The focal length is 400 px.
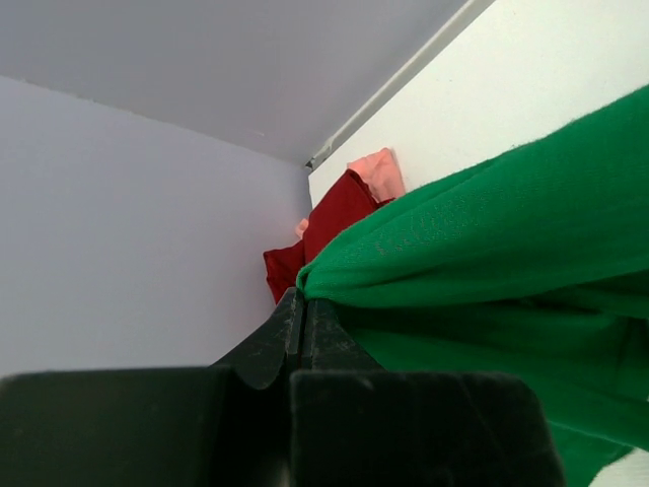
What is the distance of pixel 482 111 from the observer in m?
0.434

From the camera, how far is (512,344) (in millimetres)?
162

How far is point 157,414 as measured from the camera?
31mm

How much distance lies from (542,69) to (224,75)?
1.279ft

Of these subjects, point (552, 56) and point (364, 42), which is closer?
point (552, 56)

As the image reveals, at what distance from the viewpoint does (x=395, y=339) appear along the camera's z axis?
0.471 feet

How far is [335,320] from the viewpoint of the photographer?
106mm

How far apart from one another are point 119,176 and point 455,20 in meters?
0.481

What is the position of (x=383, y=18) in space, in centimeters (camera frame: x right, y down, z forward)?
(7.0, -28.8, 49.2)

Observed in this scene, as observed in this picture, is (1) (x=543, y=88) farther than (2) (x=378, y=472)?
Yes

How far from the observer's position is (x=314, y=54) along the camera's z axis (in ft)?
1.734

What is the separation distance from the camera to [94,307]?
454mm

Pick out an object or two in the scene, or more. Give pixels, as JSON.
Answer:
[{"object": "green t-shirt", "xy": [487, 255]}]

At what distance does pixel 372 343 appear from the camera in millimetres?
140

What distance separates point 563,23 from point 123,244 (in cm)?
54.2

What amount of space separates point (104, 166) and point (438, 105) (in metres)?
0.440

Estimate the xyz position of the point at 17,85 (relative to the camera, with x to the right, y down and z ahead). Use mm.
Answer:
(-394, -208, 500)

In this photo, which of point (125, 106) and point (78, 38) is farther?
point (125, 106)
